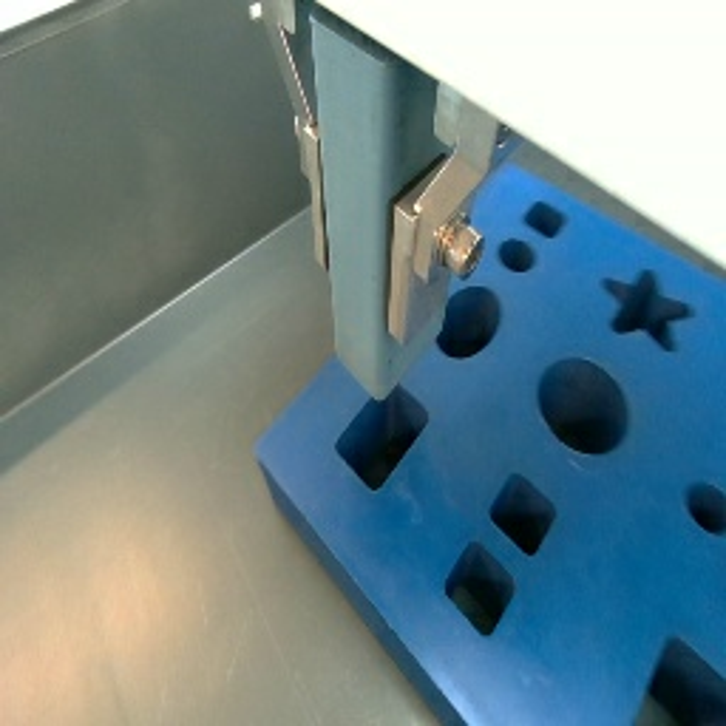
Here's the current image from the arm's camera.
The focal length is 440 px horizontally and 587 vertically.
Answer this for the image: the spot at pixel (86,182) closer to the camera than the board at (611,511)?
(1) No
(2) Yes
(1) No

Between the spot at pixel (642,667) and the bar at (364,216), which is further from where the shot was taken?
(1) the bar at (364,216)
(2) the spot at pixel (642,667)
(2) the spot at pixel (642,667)

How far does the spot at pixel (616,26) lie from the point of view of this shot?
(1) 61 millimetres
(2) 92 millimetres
(1) 61 millimetres

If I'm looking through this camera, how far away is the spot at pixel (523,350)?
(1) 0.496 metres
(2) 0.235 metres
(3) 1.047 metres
(2) 0.235 metres

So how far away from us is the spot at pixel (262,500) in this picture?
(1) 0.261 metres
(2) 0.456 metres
(1) 0.261 metres

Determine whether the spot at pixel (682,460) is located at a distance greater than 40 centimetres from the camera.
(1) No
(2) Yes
(1) No

